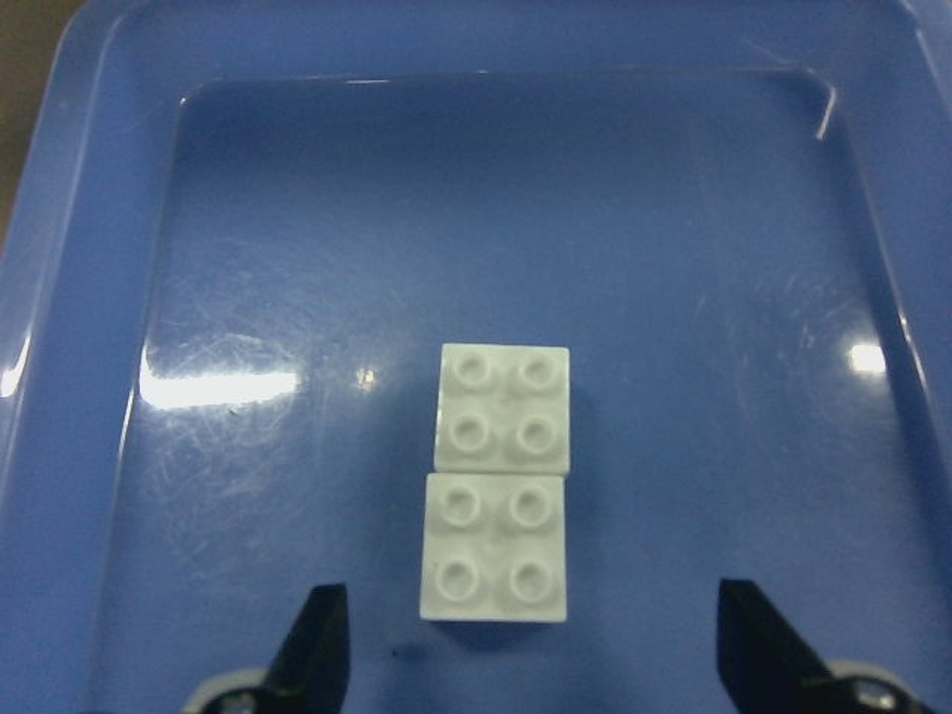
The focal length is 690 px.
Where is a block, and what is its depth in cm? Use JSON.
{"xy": [494, 531], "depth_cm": 15.6}
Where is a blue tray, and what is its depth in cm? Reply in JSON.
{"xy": [289, 197], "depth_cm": 21.4}
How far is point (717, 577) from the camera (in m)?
0.171
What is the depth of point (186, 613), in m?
0.168
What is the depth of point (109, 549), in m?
0.173
